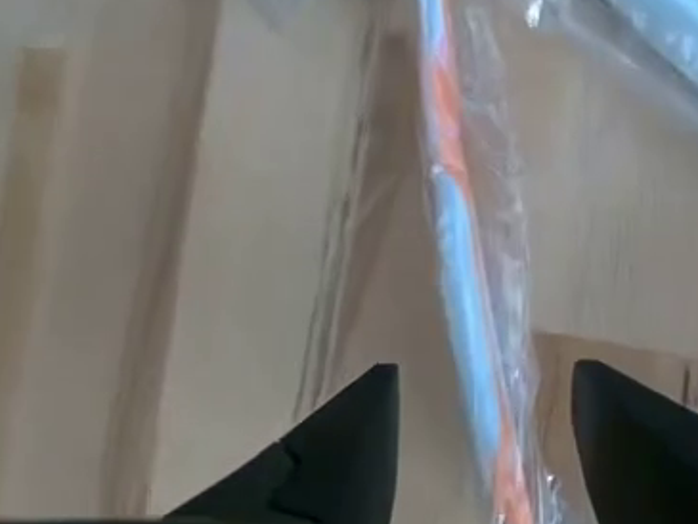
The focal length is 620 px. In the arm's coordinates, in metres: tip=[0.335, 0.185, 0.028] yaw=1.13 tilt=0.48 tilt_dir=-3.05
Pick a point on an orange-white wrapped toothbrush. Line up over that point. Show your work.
Orange-white wrapped toothbrush: at (463, 261)
Spot straight below the gripper: (518, 367)
Gap right in the picture ≈ -0.011 m
Gap up in the picture ≈ 0.024 m
Picture right, in the arm's axes = (cos(yaw), sin(yaw)) = (cos(1.13), sin(1.13)) = (0.427, 0.904)
Picture up, in the arm's axes = (-sin(yaw), cos(yaw)) = (-0.904, 0.427)
Move = gap right × picture right + gap up × picture up = -0.011 × (0.427, 0.904) + 0.024 × (-0.904, 0.427) = (-0.026, 0.000) m
Target = tip + move = (0.335, 0.185) + (-0.026, 0.000) = (0.309, 0.185) m
Length of the move = √((-0.026)² + 0.000²) = 0.026 m
Lined up to begin with (within 0.02 m)? 0.026 ≥ 0.02, so no
